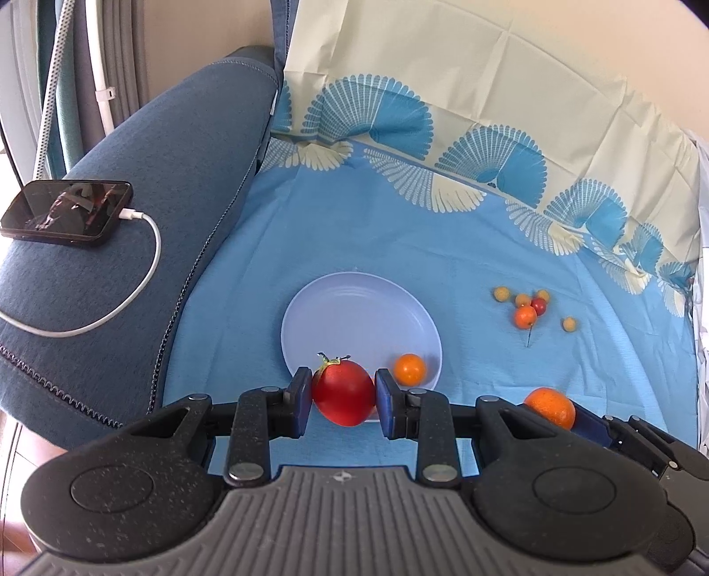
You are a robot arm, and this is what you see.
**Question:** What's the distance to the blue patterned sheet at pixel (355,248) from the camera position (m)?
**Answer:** Approx. 0.489 metres

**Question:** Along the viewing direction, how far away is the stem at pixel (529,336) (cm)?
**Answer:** Approx. 45.2 centimetres

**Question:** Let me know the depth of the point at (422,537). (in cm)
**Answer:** Approx. 4.3 centimetres

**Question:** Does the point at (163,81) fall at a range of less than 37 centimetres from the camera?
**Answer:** No

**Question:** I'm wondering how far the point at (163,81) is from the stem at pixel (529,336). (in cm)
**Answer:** Approx. 109.0 centimetres

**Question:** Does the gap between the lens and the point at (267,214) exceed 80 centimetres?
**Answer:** No

